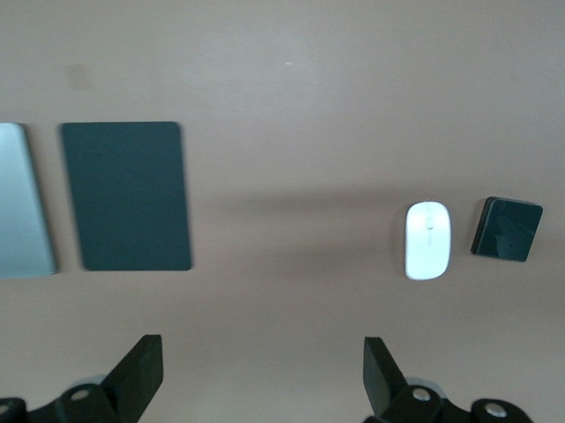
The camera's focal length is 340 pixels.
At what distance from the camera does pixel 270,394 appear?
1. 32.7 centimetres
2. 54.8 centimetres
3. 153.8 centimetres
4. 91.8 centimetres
2. 54.8 centimetres
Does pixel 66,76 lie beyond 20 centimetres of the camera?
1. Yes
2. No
1. Yes
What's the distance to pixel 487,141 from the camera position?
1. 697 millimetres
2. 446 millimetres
2. 446 millimetres
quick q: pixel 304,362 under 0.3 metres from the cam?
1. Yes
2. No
2. No
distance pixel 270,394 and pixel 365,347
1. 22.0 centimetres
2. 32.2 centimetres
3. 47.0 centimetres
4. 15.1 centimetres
3. 47.0 centimetres
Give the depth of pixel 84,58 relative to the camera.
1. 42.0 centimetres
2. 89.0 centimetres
1. 42.0 centimetres
